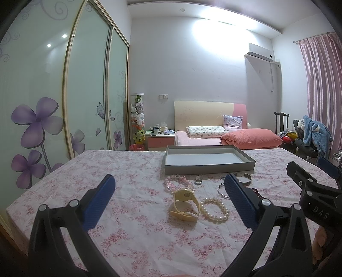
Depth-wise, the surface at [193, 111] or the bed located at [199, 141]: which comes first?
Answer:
It's the bed located at [199, 141].
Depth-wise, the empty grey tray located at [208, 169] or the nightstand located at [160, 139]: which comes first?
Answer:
It's the empty grey tray.
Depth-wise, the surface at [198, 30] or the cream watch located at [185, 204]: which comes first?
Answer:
It's the cream watch located at [185, 204].
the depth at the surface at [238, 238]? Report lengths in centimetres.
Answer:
Approximately 15.8 cm.
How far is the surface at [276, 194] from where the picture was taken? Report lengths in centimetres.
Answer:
Close to 24.5 cm.
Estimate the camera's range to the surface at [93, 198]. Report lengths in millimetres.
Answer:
Its depth is about 69 mm.
